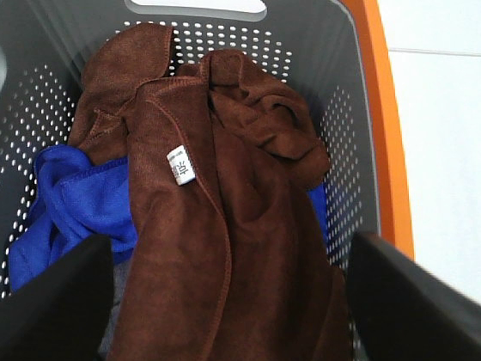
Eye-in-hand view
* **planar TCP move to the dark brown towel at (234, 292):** 0.01 meters to the right; 0.12 meters down.
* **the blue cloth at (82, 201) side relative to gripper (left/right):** Left.
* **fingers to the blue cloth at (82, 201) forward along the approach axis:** 0.19 meters.
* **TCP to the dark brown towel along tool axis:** 0.14 meters.
